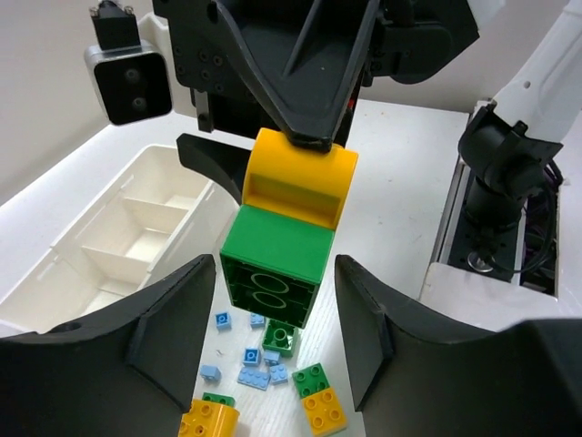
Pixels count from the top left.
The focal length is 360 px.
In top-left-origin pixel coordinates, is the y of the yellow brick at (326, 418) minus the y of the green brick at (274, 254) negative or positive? positive
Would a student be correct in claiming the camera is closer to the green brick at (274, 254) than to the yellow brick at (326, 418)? yes
